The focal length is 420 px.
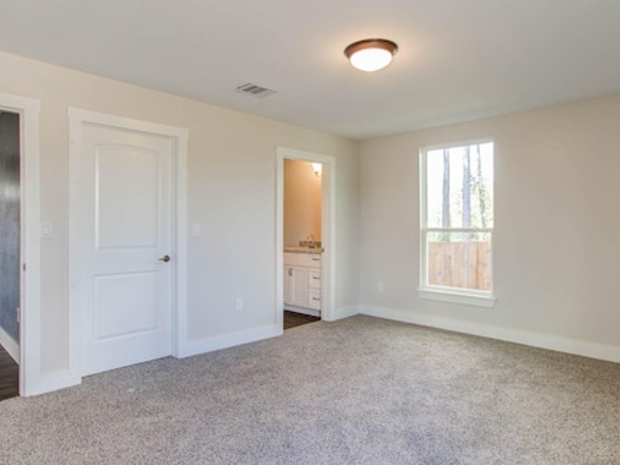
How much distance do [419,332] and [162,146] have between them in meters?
3.35

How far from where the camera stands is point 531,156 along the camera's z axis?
14.3ft

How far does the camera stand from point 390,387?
3.19 metres

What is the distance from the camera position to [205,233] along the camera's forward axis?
159 inches

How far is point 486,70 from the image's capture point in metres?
3.20

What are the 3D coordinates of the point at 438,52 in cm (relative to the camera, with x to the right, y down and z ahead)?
(87, -122, 287)

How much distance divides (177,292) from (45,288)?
1.10 meters

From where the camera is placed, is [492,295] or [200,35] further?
[492,295]

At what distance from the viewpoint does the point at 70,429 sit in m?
2.47

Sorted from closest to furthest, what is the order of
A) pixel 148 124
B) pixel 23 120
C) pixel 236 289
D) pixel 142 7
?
pixel 142 7 < pixel 23 120 < pixel 148 124 < pixel 236 289

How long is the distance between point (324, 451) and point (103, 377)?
1.99 m

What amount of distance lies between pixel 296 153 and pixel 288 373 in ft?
8.23

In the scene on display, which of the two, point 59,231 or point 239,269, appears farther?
point 239,269

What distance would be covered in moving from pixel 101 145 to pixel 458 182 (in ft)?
12.3

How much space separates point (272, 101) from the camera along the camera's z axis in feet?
12.9

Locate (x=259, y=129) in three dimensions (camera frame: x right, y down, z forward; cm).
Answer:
(-55, -111, 448)

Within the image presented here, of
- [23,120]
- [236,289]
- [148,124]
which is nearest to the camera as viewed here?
[23,120]

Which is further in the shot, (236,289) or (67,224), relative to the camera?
(236,289)

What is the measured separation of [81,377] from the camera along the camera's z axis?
10.6 ft

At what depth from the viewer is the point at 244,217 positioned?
4.38 meters

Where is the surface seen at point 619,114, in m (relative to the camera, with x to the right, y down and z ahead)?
(2.74, -1.05, 3.85)

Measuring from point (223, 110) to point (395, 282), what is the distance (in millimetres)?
2973

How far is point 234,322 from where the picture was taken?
14.1 ft
